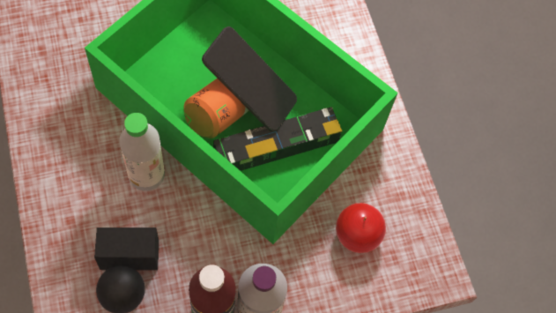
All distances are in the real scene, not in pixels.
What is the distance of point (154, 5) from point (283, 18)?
0.197 metres

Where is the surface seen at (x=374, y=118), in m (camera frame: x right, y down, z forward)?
(0.137, -0.054, 1.182)

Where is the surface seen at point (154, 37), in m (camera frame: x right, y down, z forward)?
(-0.198, -0.191, 1.320)

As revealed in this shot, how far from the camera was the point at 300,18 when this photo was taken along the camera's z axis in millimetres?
1239

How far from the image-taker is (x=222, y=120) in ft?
3.927

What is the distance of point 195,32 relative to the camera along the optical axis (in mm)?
1356

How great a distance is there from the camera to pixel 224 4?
1361mm

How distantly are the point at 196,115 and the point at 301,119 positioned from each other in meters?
0.163

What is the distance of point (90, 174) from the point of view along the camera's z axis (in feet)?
4.077

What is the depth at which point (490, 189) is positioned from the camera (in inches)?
83.78

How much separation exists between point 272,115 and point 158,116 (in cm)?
17.4

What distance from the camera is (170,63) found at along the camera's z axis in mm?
1328

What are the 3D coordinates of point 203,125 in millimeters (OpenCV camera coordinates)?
(-110, -45, 1208)

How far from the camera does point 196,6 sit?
1366 millimetres

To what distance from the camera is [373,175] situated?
4.168 ft
